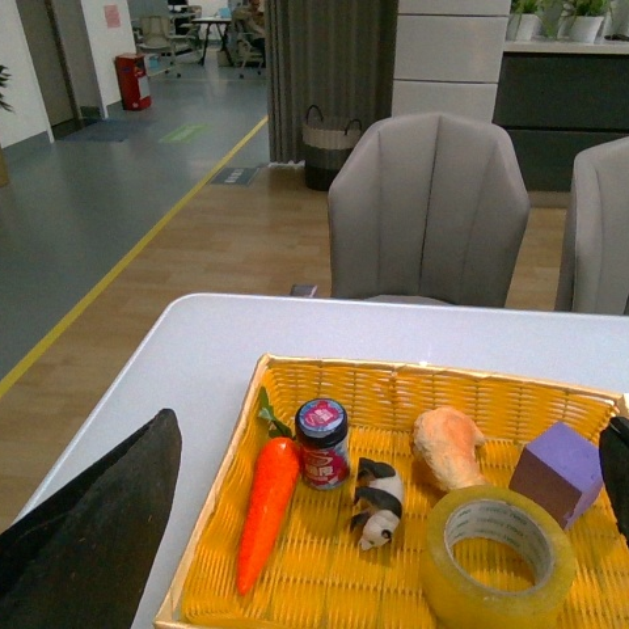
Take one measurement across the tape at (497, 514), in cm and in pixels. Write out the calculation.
Actual size ≈ 11.1 cm
Edges: (421, 557), (574, 557)
Size in pixels = 574 − 421 = 153 px
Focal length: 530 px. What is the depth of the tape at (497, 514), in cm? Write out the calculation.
Depth = focal length × actual size / size in pixels = 530 × 11.1 / 153 = 38.5 cm
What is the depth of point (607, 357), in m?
0.70
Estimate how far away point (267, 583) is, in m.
0.41
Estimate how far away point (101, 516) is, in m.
0.07
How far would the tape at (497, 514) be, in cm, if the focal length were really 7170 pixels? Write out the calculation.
Depth = focal length × actual size / size in pixels = 7170 × 11.1 / 153 = 520.2 cm
